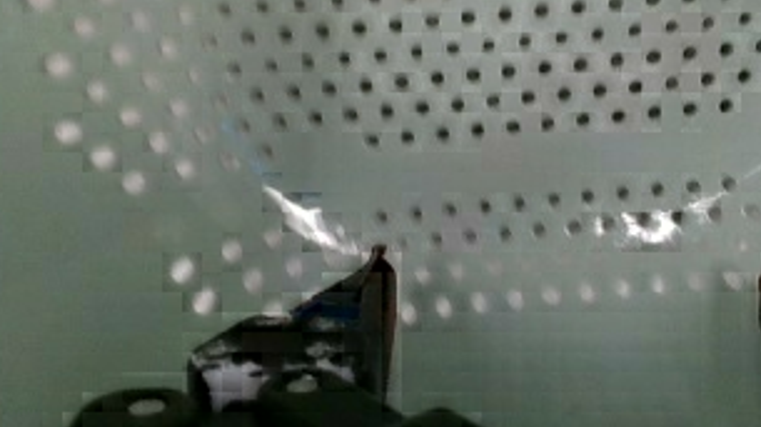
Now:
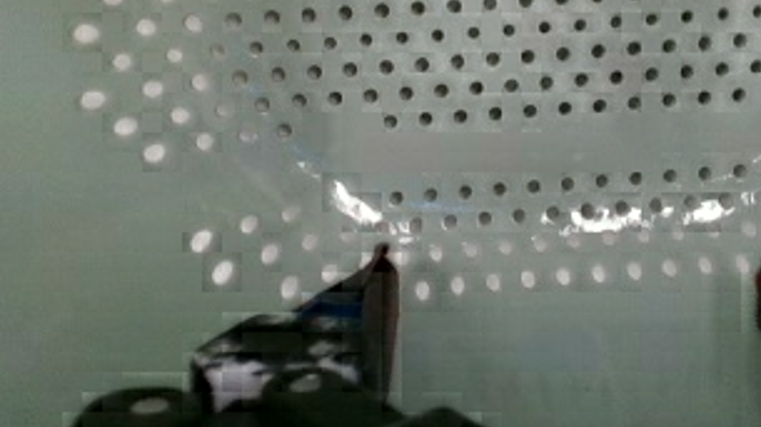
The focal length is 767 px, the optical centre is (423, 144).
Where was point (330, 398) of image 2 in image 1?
on the gripper
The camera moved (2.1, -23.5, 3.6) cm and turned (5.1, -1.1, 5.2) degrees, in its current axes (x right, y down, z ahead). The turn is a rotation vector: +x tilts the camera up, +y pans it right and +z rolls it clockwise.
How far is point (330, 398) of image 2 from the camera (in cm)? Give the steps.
In image 1: it moves with the camera, so can't triangulate
Depth by eye ≈ 10.0 cm
